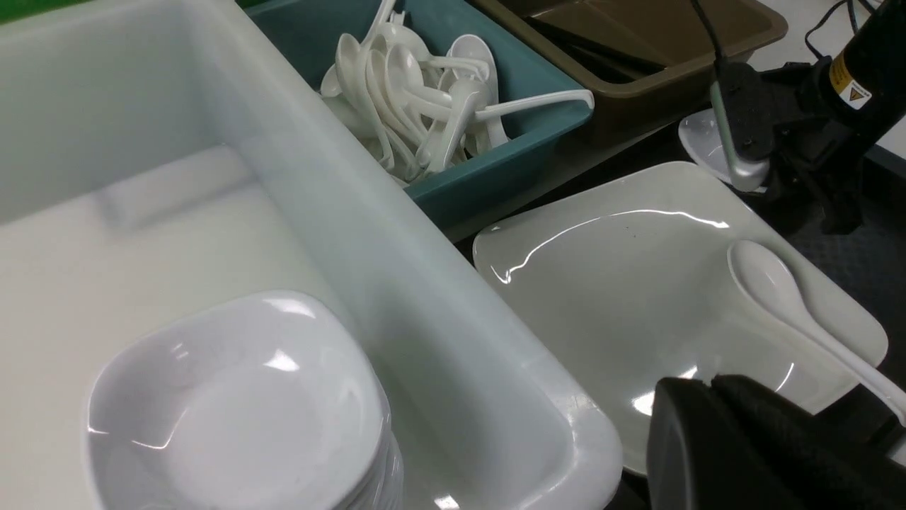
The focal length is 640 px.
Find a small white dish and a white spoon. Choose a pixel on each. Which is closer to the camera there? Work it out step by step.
Small white dish: at (237, 413), depth: about 30.8 cm
White spoon: at (759, 271), depth: about 49.5 cm
Depths: 30.8 < 49.5
Closer to the camera: small white dish
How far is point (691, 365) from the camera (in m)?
0.458
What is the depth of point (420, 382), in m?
0.409
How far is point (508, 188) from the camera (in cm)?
54.4
